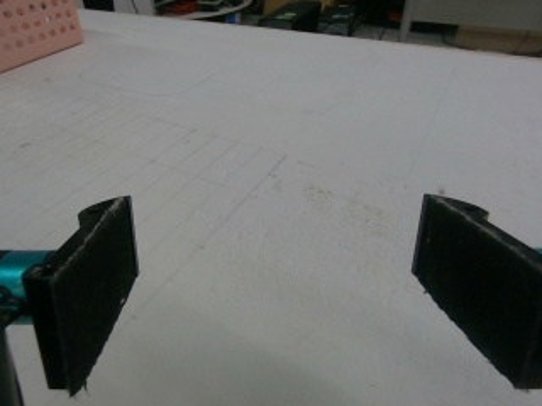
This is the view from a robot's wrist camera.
Assess if the point at x=80, y=126 is at a larger distance from the camera than the point at x=353, y=256.
(A) No
(B) Yes
B
I'm trying to tell which is farther from the camera, the point at x=464, y=257 or the point at x=292, y=124.
(A) the point at x=464, y=257
(B) the point at x=292, y=124
B
How far into the scene is the point at x=166, y=325, counting from the camera?
(A) 15.1 centimeters
(B) 39.7 centimeters
(C) 24.4 centimeters
A
What distance separates the point at x=121, y=367 from the camera?
(A) 6.4 centimeters
(B) 13.6 centimeters
B
How far is the point at x=276, y=170 from where the picture was taken?
(A) 12.5 centimeters
(B) 44.8 centimeters
(C) 23.7 centimeters
C
